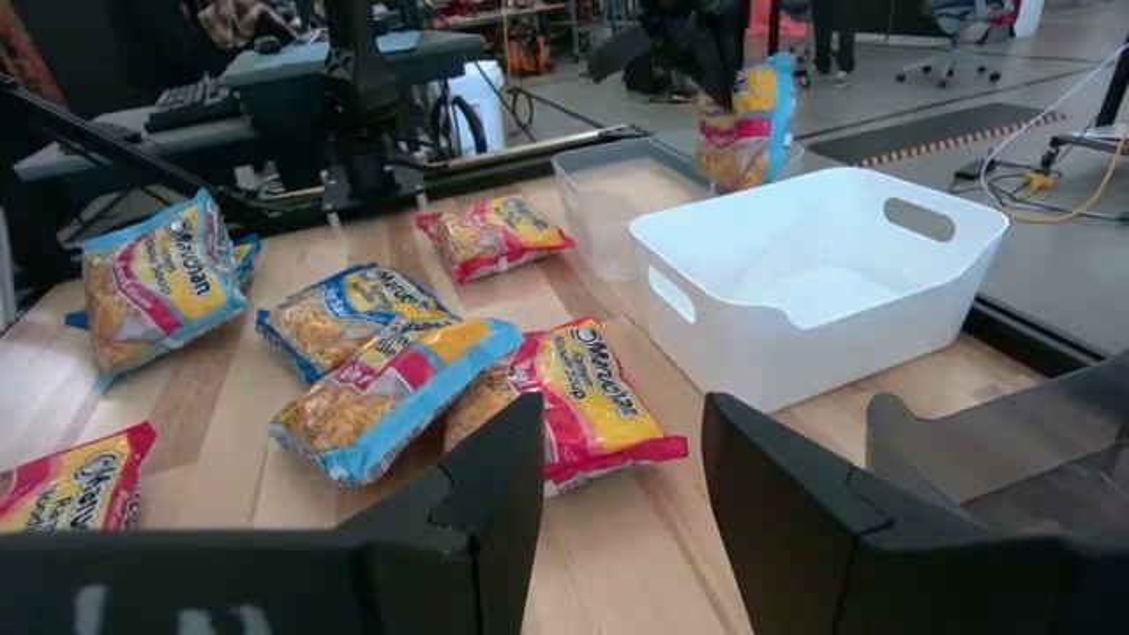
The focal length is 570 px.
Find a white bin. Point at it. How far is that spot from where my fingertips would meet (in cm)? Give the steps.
Where the fingertips would meet: pixel (626, 416), depth ~ 10.9 cm
White bin: pixel (803, 265), depth ~ 46.0 cm
Forward = object depth - fingertip depth = 46.0 - 10.9 = 35.1 cm
Right of the fingertips ~ 17.8 cm
Down from the fingertips ~ -6.2 cm
Straight-line distance = sqrt(forward**2 + right**2 + down**2) = sqrt(35.1**2 + 17.8**2 + (-6.2)**2) = 39.8 cm
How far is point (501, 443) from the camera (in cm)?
8.1
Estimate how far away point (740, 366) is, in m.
0.315
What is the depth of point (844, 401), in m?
0.327
